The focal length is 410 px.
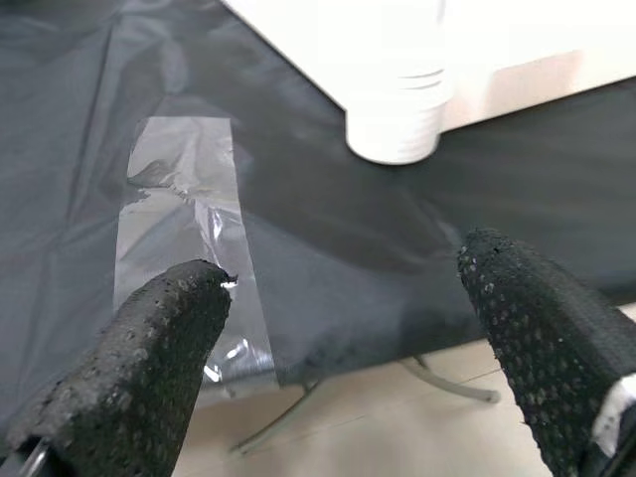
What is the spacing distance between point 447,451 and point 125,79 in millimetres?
811

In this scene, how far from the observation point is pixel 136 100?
291mm

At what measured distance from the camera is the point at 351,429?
0.80m

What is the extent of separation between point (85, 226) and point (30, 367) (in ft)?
0.26

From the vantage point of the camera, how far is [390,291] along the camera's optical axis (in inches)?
7.59

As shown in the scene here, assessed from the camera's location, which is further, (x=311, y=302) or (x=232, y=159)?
(x=232, y=159)

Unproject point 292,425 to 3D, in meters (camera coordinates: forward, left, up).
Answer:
(0.803, 0.061, -0.380)

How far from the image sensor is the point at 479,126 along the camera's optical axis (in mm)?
273

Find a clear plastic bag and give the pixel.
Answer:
[183, 199]

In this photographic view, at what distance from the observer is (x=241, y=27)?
1.190ft

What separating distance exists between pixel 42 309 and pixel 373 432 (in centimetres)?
74.4

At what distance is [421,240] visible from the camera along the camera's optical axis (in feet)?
0.69

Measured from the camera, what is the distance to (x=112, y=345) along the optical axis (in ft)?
0.20

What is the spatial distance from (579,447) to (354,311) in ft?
0.41

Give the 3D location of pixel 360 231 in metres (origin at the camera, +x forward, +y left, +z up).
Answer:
(0.216, -0.020, 0.002)

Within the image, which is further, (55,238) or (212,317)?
(55,238)

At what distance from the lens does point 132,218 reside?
217mm

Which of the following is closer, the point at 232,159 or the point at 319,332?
the point at 319,332
